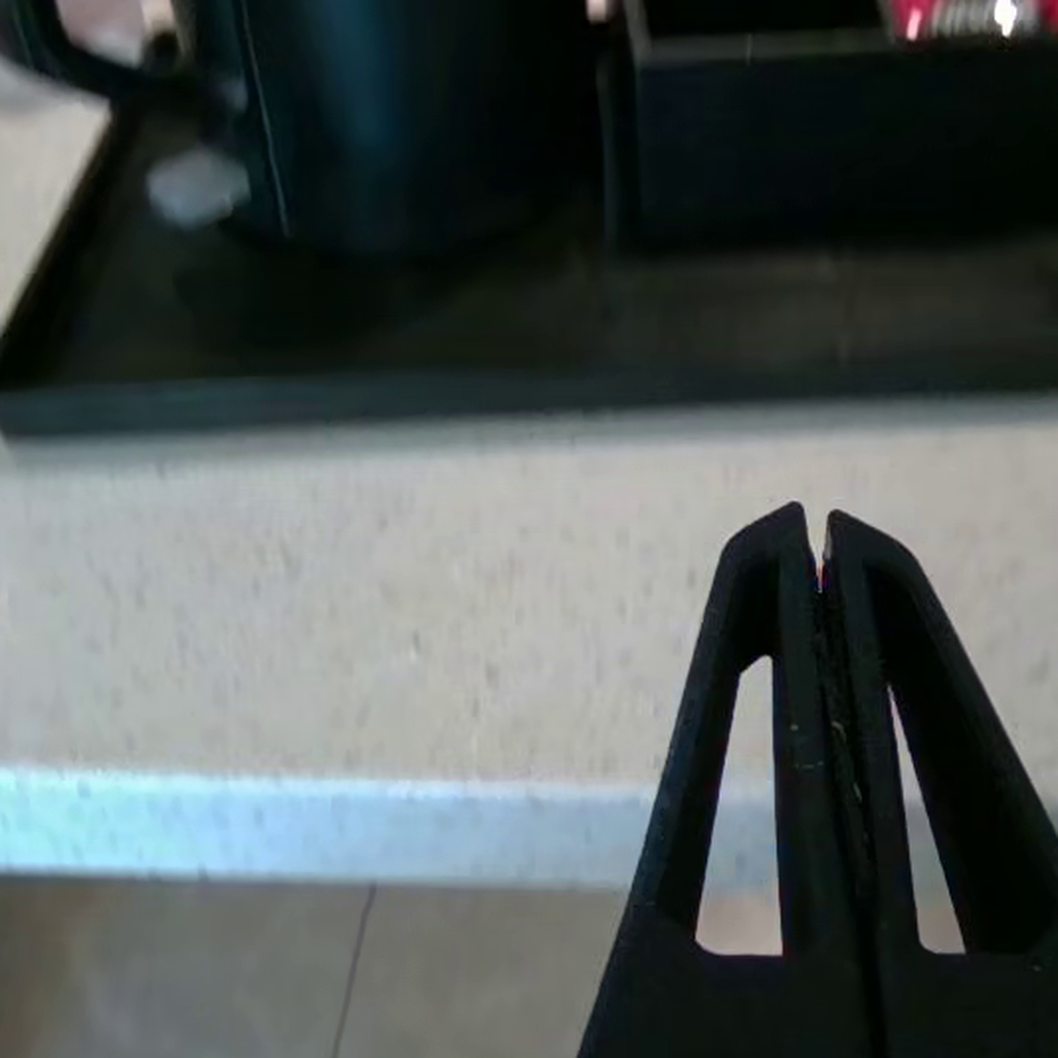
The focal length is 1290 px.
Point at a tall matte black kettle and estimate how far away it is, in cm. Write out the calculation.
Location: (381, 8)
Opposite edges: (44, 75), (591, 75)
Apparent span = 591 - 44 = 547 px
True span ≈ 16.1 cm
Depth = focal length * true span / apparent span = 1290 * 16.1 / 547 = 38.0 cm
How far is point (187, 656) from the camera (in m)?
0.305
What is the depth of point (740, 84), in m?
0.401
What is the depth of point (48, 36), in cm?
33.9
